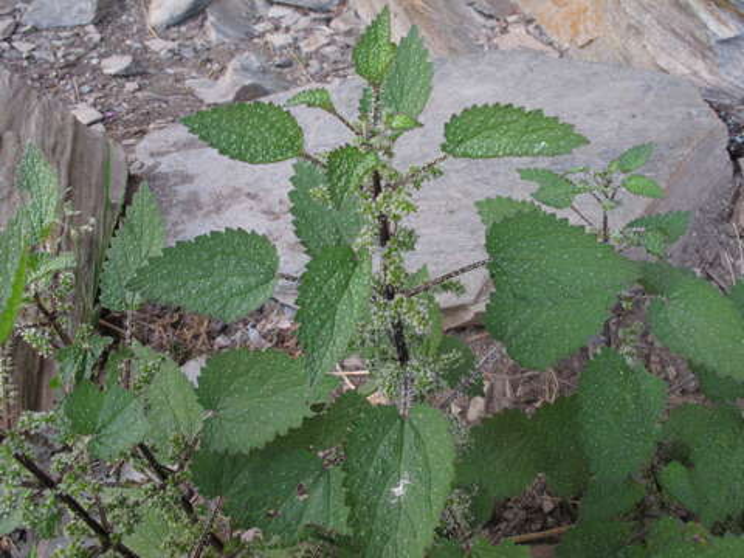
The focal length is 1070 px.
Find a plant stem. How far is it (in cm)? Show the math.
Position in the image: (391, 289)
Opposite edges: (372, 90), (406, 416)
Apparent size = √((406 − 372)² + (416 − 90)²) = 328 px
Physical size ≈ 17.0 cm
Depth = focal length × physical size ÷ apparent size = 1070 × 17.0 ÷ 328 = 55.5 cm
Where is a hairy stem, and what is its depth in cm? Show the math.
Position in the image: (445, 278)
Opposite edges: (402, 293), (489, 261)
Apparent size = √((489 − 402)² + (293 − 261)²) = 93 px
Physical size ≈ 4.7 cm
Depth = focal length × physical size ÷ apparent size = 1070 × 4.7 ÷ 93 = 54.1 cm
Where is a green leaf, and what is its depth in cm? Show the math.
Position in the image: (549, 285)
Opposite edges: (538, 368), (558, 219)
Apparent size = √((558 − 538)² + (368 − 219)²) = 150 px
Physical size ≈ 7.6 cm
Depth = focal length × physical size ÷ apparent size = 1070 × 7.6 ÷ 150 = 54.2 cm
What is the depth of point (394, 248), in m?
0.522
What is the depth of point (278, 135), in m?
0.511
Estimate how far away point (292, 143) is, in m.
0.512
